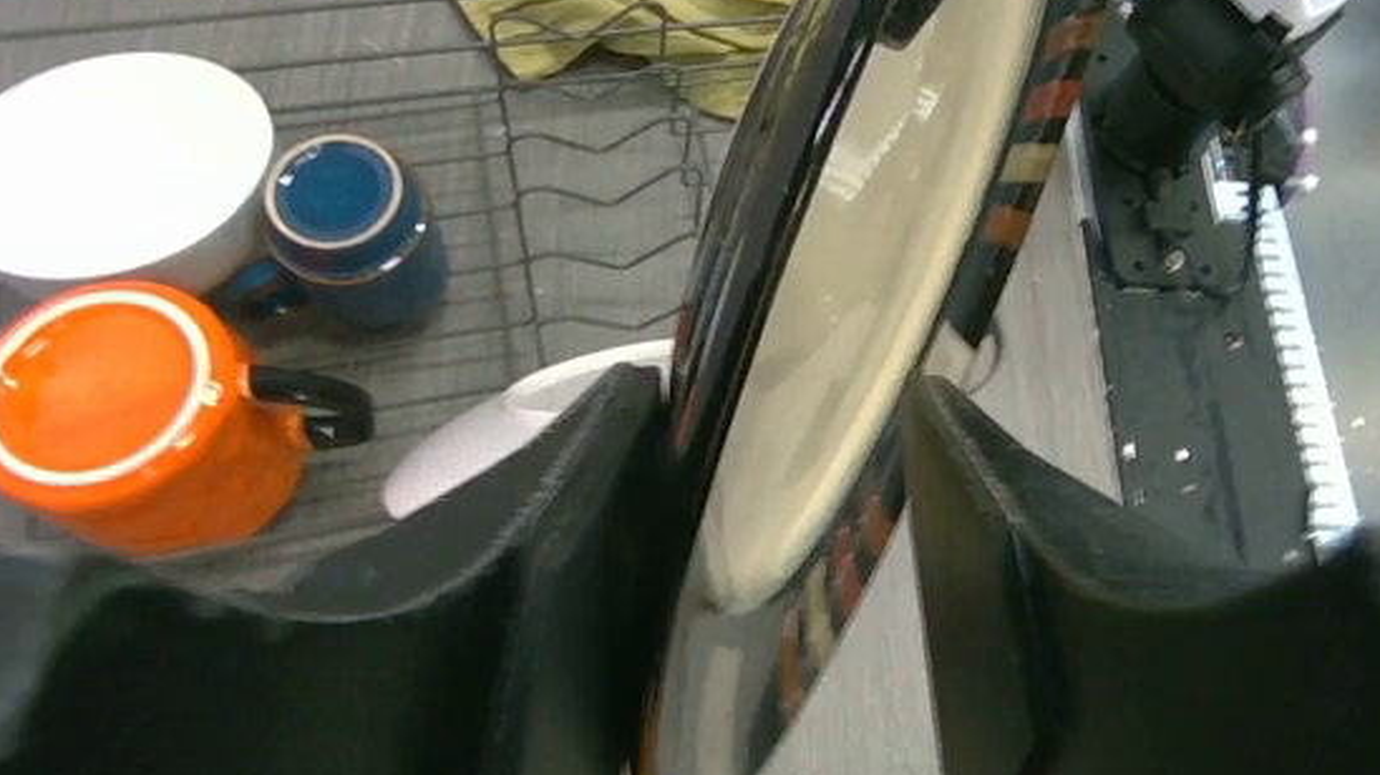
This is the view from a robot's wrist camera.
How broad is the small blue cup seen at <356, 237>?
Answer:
72 millimeters.
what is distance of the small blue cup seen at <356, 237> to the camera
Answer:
373 millimeters.
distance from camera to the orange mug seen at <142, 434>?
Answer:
323 millimeters.
